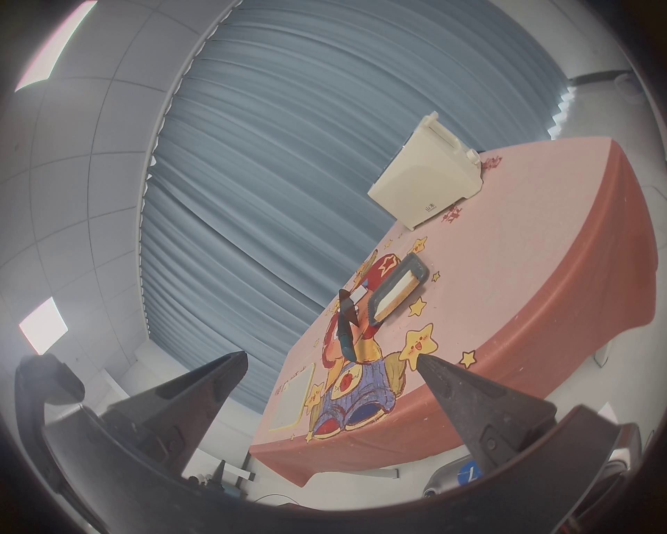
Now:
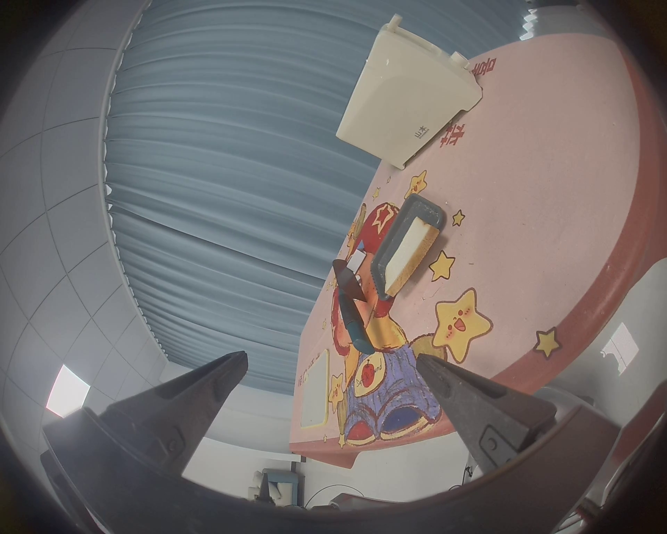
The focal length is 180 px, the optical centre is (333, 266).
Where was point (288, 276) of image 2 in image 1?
[292, 295]
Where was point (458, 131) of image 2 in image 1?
[456, 212]
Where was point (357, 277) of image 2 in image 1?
[356, 308]
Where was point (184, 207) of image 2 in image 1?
[218, 204]
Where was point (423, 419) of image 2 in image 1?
[381, 411]
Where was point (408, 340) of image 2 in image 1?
[382, 356]
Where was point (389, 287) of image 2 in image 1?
[377, 315]
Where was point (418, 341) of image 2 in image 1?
[389, 356]
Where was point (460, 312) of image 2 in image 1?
[420, 338]
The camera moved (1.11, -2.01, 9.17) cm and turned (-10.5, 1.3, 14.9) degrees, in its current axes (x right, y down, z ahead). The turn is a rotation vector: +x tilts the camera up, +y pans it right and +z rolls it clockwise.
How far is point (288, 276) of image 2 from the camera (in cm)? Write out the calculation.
In image 1: (292, 295)
Lens distortion: small
Without the rotation = (292, 295) rotated by (10.5, -1.3, -14.9) degrees = (293, 272)
Shift in x = 293 − 288 = 5 px, too small to triangulate
Estimated depth ≈ 134.1 cm
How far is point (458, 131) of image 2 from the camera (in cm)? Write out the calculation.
In image 1: (456, 212)
Lens distortion: too large to triangulate
Estimated depth ≈ 19.3 cm
